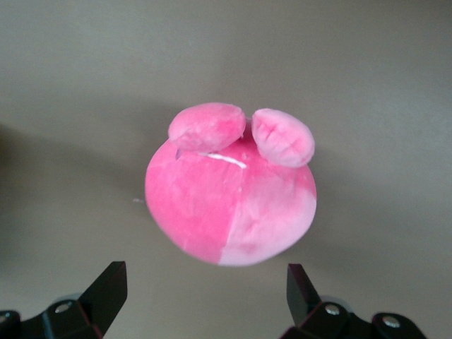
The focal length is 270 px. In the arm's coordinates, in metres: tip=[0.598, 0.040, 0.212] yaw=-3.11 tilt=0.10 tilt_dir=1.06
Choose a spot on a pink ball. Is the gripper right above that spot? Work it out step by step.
Pink ball: pixel (229, 194)
Spot straight below the gripper: (219, 220)
Offset right in the picture ≈ 0.010 m
Offset up in the picture ≈ 0.025 m
Picture right, in the arm's axes = (cos(yaw), sin(yaw)) = (cos(-3.11), sin(-3.11)) = (-1.000, -0.032)
Picture up, in the arm's axes = (-sin(yaw), cos(yaw)) = (0.032, -1.000)
Move = offset right * picture right + offset up * picture up = 0.010 * (-1.000, -0.032) + 0.025 * (0.032, -1.000) = (-0.009, -0.025) m
Target = tip + move = (0.598, 0.040) + (-0.009, -0.025) = (0.589, 0.015) m
Length of the move = sqrt((-0.009)^2 + (-0.025)^2) = 0.027 m
Lined up (within 0.02 m)? 0.027 >= 0.02, so no
